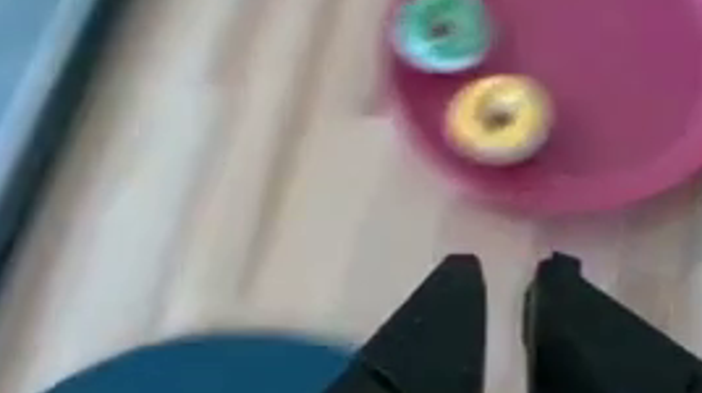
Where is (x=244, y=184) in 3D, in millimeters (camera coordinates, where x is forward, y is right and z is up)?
(506, -60, 7)

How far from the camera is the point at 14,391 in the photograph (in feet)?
1.594

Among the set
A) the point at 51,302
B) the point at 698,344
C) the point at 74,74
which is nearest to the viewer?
the point at 698,344

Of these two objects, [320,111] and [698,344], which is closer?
[698,344]

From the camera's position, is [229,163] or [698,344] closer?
[698,344]

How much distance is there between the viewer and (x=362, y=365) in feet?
0.242

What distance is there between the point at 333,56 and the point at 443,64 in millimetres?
83

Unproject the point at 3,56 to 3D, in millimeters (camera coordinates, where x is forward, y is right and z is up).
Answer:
(1810, -707, 291)

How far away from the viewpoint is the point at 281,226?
48.7cm

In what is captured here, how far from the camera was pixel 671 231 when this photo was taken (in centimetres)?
42.3

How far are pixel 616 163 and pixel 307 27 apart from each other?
21.9 cm

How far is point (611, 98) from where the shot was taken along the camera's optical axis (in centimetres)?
45.9

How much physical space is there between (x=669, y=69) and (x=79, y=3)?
391mm

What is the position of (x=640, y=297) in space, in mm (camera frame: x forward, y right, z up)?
(413, 145, -50)

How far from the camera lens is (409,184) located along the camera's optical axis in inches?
18.74

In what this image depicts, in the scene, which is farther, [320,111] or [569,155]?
[320,111]

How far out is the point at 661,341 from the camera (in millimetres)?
77

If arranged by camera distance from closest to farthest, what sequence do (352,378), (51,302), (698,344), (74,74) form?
(352,378) < (698,344) < (51,302) < (74,74)

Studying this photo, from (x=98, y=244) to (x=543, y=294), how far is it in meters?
0.453

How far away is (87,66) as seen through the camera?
1.896ft

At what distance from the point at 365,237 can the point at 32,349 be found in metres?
0.196

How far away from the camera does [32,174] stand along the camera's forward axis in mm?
543

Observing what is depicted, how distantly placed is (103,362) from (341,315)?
0.438 ft
